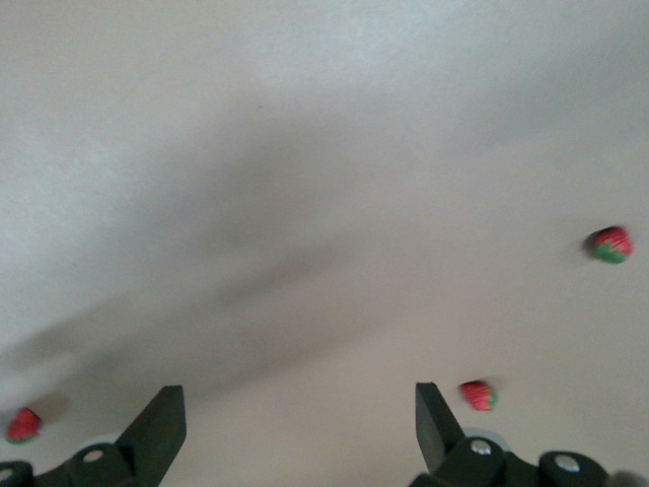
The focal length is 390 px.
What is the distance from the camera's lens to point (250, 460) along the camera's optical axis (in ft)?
1.656

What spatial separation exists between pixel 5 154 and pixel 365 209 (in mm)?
332

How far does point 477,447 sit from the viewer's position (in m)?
0.102

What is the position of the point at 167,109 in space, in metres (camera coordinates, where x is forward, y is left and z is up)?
(0.339, 0.138, 0.118)

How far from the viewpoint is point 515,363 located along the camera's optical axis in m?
0.450

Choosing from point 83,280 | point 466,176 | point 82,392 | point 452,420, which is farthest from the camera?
point 82,392

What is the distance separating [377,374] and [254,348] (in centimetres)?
14.5

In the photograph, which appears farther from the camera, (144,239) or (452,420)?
(144,239)

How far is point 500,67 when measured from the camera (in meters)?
0.328

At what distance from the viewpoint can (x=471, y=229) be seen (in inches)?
15.15

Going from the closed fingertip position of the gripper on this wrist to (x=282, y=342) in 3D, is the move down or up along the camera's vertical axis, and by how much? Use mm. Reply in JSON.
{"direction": "down", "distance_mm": 48}

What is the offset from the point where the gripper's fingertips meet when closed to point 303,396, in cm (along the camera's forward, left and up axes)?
(30.1, 1.7, -12.0)

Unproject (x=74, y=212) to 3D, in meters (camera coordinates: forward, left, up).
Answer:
(0.374, 0.243, 0.031)

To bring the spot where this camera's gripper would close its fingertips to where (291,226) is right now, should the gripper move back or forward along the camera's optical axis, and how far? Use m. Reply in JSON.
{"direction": "forward", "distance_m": 0.218}

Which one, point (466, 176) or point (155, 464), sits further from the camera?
point (466, 176)

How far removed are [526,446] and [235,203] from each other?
1.562ft

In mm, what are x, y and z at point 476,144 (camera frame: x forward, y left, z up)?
(353, -135, 91)

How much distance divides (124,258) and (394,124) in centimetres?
29.4

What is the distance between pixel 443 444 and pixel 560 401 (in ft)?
1.500

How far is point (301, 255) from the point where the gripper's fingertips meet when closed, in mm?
236

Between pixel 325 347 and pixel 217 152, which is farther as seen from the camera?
pixel 325 347

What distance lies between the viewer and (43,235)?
0.383 meters

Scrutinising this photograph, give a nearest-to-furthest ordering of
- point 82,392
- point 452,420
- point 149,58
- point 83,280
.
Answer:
point 452,420, point 149,58, point 83,280, point 82,392

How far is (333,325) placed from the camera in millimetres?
426

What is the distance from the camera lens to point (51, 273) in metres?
0.399

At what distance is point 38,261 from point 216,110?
24.4cm

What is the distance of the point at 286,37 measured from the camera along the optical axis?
0.318 metres
